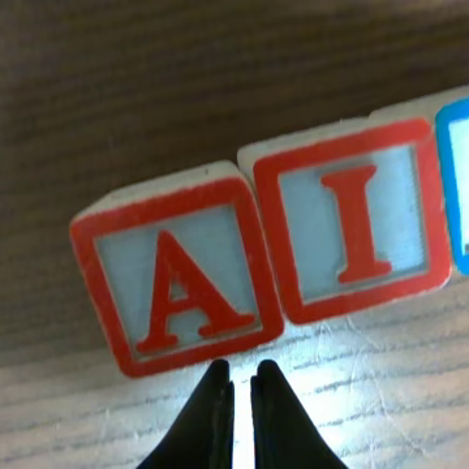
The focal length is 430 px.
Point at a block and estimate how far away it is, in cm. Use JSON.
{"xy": [173, 279], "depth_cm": 6.9}
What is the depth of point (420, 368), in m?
0.113
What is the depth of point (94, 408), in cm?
10.7
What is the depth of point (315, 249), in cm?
7.0
